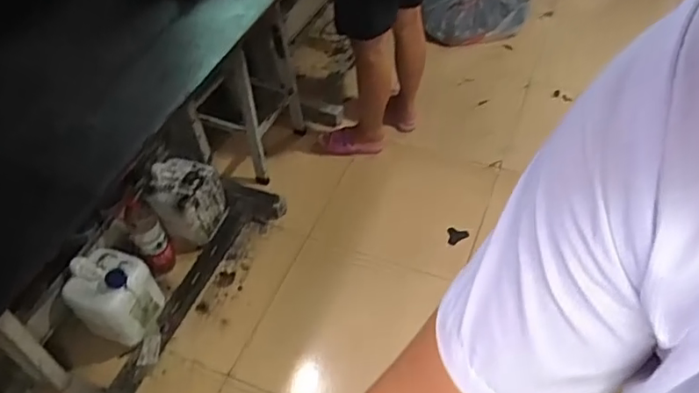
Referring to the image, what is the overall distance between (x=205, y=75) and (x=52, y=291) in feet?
2.650

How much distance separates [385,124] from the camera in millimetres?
2067

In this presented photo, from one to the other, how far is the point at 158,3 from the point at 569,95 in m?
1.690

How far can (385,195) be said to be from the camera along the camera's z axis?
1.909 meters

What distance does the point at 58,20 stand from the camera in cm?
116.8

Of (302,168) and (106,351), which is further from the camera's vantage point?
(302,168)

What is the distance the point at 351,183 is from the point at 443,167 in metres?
0.312

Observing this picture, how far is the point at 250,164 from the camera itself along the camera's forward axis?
1950 millimetres

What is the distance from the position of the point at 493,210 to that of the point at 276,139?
78.3cm

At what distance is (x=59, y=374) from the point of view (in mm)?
1406

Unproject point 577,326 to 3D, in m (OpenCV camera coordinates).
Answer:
(0.101, 0.058, 0.257)

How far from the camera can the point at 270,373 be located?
1.650m

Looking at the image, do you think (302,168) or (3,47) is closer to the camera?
(3,47)

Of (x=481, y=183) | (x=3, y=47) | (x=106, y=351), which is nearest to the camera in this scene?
(x=3, y=47)

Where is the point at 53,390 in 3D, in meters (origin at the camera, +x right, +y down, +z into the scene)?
(-0.757, 0.497, 1.476)

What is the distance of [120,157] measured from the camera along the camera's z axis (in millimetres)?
1393

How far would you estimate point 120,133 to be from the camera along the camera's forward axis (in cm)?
135.4

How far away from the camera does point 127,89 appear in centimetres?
127.7

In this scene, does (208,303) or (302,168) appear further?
(302,168)

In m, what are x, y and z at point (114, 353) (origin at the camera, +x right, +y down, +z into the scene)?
(-0.648, 0.435, 1.594)

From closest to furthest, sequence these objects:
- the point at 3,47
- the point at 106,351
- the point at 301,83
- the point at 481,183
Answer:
the point at 3,47
the point at 106,351
the point at 481,183
the point at 301,83

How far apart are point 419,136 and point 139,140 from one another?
3.228ft

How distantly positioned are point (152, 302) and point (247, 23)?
800mm
